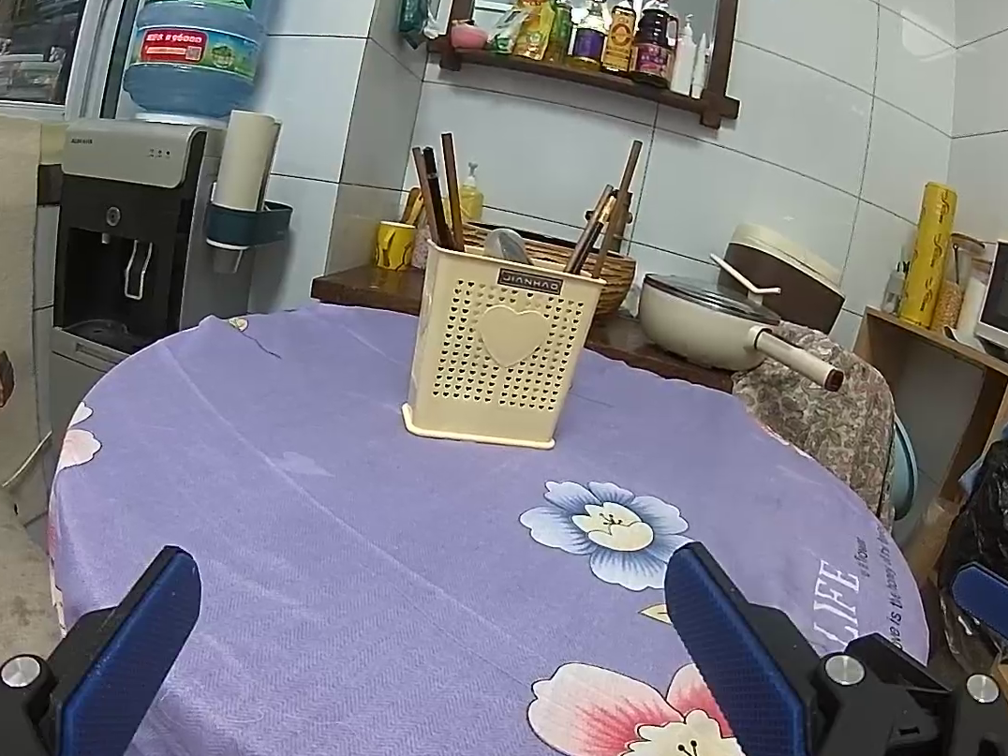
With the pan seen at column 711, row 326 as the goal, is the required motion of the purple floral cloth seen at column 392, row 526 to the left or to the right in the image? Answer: Right
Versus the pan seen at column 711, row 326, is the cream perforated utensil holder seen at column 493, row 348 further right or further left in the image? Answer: Left
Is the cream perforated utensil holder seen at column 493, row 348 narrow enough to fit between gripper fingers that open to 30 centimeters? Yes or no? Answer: Yes
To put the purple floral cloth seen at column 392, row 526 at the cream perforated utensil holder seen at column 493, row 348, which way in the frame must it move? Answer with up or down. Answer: Up
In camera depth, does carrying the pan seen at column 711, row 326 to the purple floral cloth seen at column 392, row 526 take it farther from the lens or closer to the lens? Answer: Closer
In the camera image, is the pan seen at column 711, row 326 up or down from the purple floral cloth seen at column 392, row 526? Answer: Up
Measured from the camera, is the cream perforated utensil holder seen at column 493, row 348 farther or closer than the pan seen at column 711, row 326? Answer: Closer
